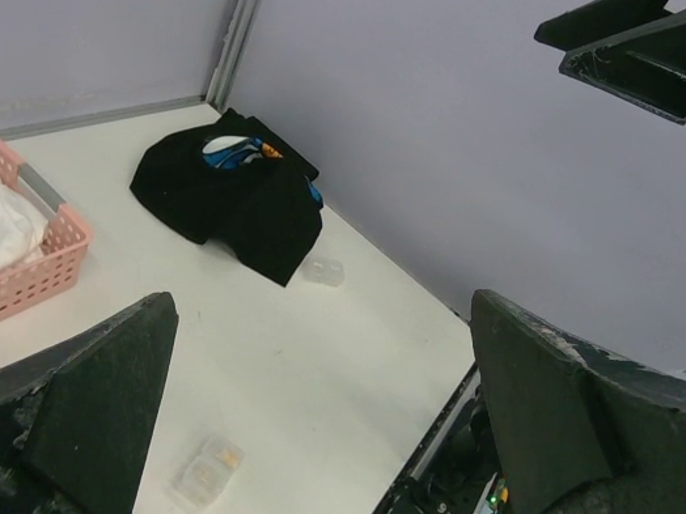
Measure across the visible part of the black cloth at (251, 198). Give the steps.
Actual size: about 28.6 cm
Edges: (163, 139), (314, 240)
Apparent size = sqrt((314 - 163)^2 + (240 - 139)^2) = 182 px
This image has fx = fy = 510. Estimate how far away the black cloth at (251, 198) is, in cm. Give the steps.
Distance from the camera = focal length * actual size / apparent size = 510 * 28.6 / 182 = 80.1 cm
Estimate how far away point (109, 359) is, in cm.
10.2
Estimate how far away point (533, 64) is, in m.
0.730
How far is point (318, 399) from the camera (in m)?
0.630
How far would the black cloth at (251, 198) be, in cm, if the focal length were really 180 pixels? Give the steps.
Distance from the camera = focal length * actual size / apparent size = 180 * 28.6 / 182 = 28.3 cm
